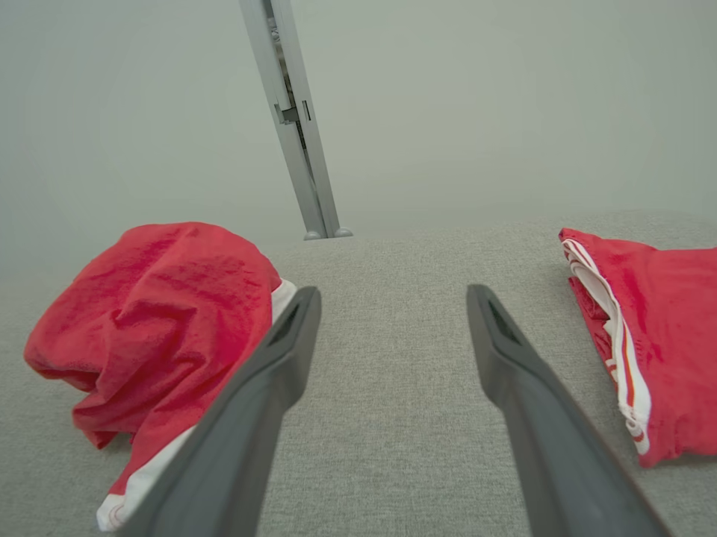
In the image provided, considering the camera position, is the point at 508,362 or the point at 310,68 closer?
the point at 508,362

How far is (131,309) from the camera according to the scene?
213 mm

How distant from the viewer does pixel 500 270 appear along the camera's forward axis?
34.1cm

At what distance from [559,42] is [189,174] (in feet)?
2.397

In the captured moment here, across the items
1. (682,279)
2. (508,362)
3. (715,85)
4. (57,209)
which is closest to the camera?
(508,362)

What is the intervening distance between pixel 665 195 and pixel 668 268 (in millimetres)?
585

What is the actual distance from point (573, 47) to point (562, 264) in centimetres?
47.0

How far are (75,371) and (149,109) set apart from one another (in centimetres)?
66.3

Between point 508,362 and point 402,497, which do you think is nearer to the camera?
point 508,362

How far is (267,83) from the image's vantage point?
66.9cm

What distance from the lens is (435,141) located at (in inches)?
26.93

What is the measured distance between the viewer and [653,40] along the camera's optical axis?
0.559 meters

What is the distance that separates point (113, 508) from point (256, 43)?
67.8 centimetres

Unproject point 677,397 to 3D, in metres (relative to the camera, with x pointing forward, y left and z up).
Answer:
(0.178, -0.165, -0.067)

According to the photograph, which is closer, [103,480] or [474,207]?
[103,480]

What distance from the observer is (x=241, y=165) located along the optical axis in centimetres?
75.4

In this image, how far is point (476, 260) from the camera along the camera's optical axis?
14.31 inches

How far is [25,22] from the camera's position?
0.650 metres

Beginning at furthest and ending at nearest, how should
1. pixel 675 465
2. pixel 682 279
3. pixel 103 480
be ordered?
pixel 682 279, pixel 103 480, pixel 675 465

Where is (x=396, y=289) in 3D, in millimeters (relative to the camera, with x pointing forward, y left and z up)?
(342, -35, -19)

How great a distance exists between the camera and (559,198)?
2.346 ft

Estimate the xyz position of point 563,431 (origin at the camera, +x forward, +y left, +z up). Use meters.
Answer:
(0.064, -0.037, -0.029)

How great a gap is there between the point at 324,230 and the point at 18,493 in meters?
0.639
